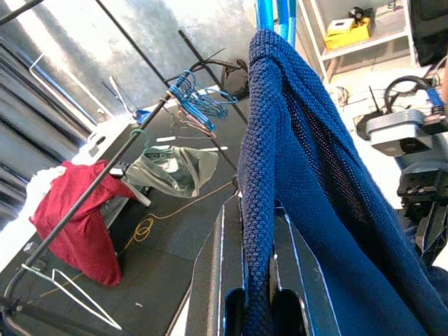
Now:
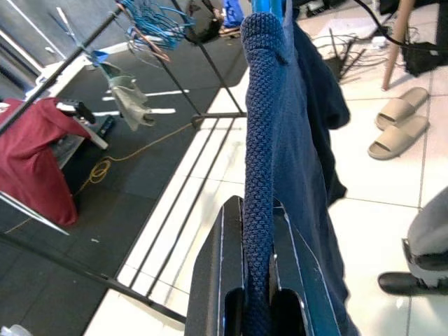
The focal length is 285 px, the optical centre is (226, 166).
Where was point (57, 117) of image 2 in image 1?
[106, 181]
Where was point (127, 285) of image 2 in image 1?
out of view
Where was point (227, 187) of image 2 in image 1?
hidden
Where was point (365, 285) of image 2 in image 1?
out of view
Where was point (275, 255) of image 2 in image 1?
on the gripper
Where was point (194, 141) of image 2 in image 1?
hidden
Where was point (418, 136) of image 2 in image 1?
out of view
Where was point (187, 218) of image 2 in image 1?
hidden
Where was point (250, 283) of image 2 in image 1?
on the gripper
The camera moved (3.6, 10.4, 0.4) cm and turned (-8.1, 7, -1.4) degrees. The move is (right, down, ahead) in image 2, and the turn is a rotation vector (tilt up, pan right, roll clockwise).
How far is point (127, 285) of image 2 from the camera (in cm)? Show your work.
Same point in image 1: out of view, so can't triangulate
Depth ≈ 118.9 cm
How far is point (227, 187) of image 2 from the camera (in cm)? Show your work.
Same point in image 1: hidden, so can't triangulate
Depth ≈ 130.0 cm
